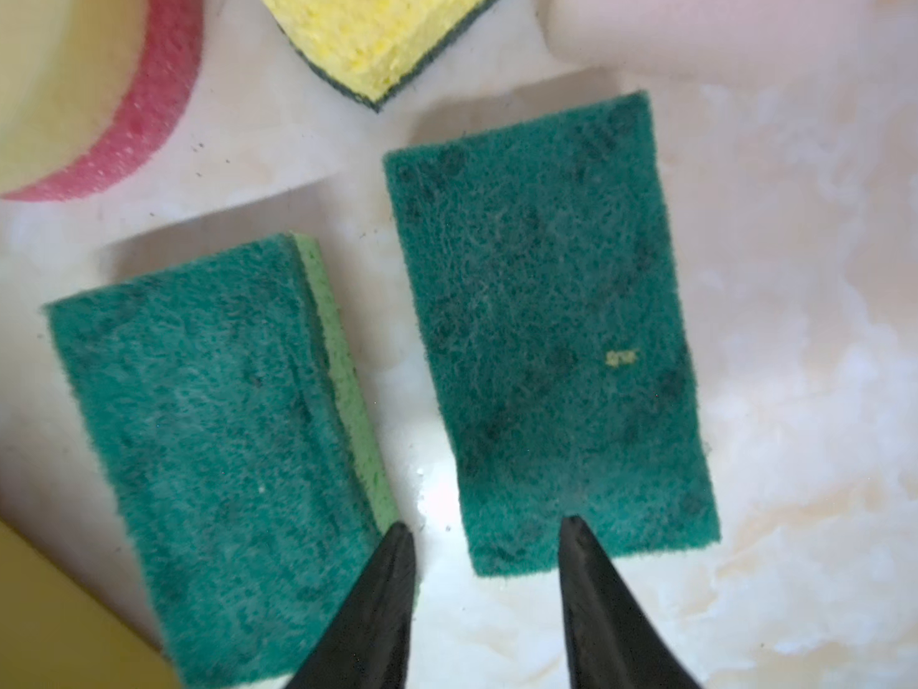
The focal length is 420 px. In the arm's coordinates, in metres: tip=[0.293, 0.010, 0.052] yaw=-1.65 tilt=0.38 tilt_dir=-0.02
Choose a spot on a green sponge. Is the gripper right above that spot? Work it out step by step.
Green sponge: pixel (529, 207)
Spot straight below the gripper: (490, 507)
Error right in the image ≈ 0.008 m
Error up in the image ≈ 0.073 m
Image right, in the arm's axes = (cos(yaw), sin(yaw)) = (cos(-1.65), sin(-1.65)) = (-0.079, -0.997)
Image up, in the arm's axes = (-sin(yaw), cos(yaw)) = (0.997, -0.079)
Move = error right × image right + error up × image up = 0.008 × (-0.079, -0.997) + 0.073 × (0.997, -0.079) = (0.072, -0.014) m
New position = tip + move = (0.293, 0.010) + (0.072, -0.014) = (0.365, -0.004) m
Length of the move = √(0.072² + (-0.014)²) = 0.073 m
Lined up (within 0.02 m)? 0.073 ≥ 0.02, so no
